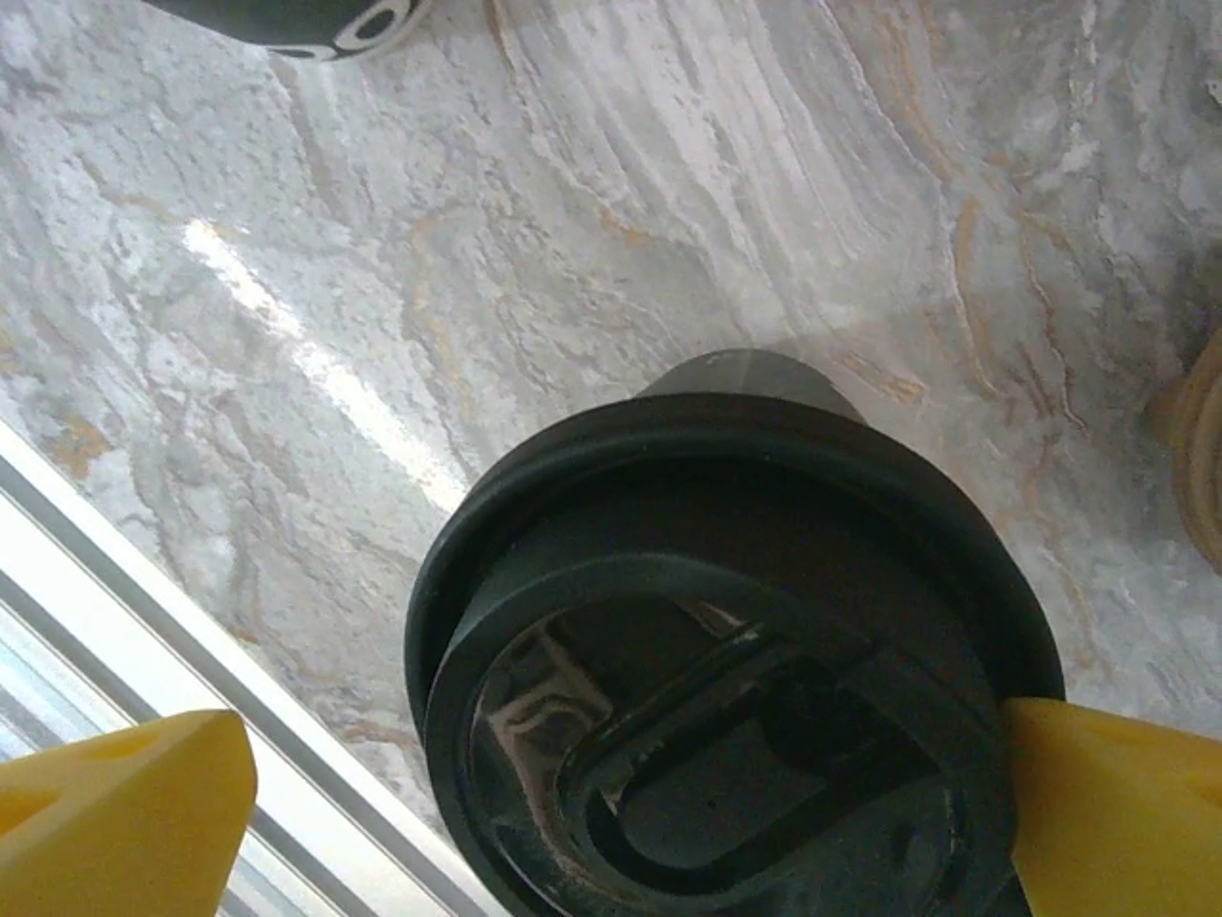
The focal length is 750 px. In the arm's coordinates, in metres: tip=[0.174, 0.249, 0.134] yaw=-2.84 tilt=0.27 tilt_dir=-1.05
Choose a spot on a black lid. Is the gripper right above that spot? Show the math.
Black lid: pixel (718, 635)
Spot straight below the gripper: (622, 741)
Error right in the picture ≈ 0.010 m
Error up in the picture ≈ 0.017 m
Picture right, in the arm's axes = (cos(yaw), sin(yaw)) = (cos(-2.84), sin(-2.84)) = (-0.955, -0.297)
Picture up, in the arm's axes = (-sin(yaw), cos(yaw)) = (0.297, -0.955)
Move = error right · picture right + error up · picture up = 0.010 · (-0.955, -0.297) + 0.017 · (0.297, -0.955) = (-0.005, -0.019) m
Target = tip + move = (0.174, 0.249) + (-0.005, -0.019) = (0.169, 0.230) m
Distance to move = √((-0.005)² + (-0.019)²) = 0.01965 m
Lined up (within 0.02 m)? 0.01965 < 0.02, so yes
